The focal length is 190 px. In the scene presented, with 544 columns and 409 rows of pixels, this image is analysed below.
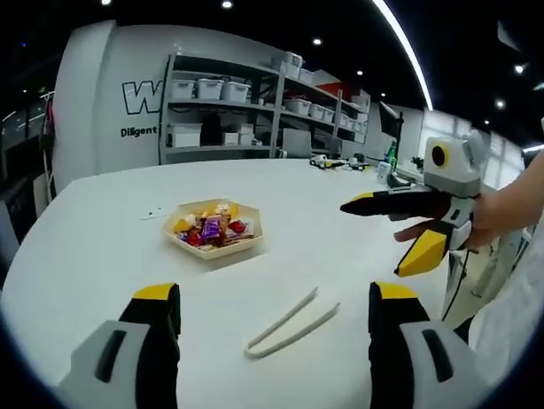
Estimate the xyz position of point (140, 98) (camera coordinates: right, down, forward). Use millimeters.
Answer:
(-1721, -1372, 1698)

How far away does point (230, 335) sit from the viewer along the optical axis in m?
0.18

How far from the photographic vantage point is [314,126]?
343.0 centimetres

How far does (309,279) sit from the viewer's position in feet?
0.95

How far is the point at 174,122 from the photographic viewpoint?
6.961 ft

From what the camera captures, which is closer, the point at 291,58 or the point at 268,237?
the point at 268,237

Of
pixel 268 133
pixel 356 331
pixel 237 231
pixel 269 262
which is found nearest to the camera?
pixel 356 331

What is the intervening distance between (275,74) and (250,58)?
2.209 feet

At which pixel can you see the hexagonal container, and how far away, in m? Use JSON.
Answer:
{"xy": [213, 230], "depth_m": 0.331}

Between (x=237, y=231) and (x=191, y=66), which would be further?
(x=191, y=66)

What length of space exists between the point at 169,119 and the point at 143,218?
2.32 meters

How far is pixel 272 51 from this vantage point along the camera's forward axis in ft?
8.07

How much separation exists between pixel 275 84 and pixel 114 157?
261.0cm

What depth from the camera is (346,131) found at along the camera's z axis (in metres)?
3.92

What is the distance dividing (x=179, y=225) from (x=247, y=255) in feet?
0.49

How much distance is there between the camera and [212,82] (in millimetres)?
1710

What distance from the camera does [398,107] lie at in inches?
163.76

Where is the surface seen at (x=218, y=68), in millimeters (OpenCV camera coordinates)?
(-707, -1777, 1912)

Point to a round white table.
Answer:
[93, 248]
